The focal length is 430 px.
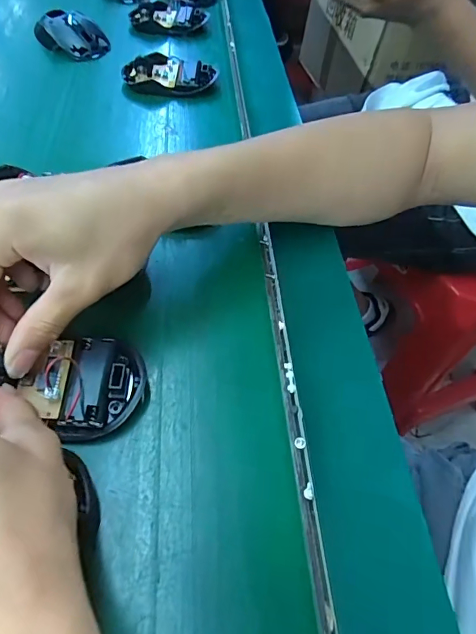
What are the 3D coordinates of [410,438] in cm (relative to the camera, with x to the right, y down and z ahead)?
(39.6, 27.4, 107.5)

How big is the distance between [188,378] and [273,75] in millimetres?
370

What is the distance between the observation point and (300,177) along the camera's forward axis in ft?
0.872

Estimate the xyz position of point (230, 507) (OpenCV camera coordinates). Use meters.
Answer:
(-0.004, 0.091, 0.221)

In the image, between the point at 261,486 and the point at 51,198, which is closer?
the point at 51,198

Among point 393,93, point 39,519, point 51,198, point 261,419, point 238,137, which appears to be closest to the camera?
point 39,519

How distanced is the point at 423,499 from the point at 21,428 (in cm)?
33.5

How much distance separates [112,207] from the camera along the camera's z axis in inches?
7.81

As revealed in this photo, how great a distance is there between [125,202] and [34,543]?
0.461ft

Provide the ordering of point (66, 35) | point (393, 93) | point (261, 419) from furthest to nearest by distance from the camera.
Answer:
point (393, 93)
point (66, 35)
point (261, 419)

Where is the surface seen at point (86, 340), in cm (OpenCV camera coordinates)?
(-8.6, 1.3, 24.4)

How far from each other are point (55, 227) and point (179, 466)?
132 mm

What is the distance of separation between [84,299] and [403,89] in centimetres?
71.3

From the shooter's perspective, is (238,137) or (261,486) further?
(238,137)

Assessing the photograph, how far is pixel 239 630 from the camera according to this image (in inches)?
7.72

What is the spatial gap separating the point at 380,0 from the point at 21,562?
1.771 feet

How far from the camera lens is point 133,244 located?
211 mm

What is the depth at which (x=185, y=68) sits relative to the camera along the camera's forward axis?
0.415 metres

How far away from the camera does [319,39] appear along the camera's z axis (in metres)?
1.072

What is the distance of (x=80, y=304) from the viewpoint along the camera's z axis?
0.697 ft

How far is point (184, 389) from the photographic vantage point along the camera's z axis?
0.816 ft

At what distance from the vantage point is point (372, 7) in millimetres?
438
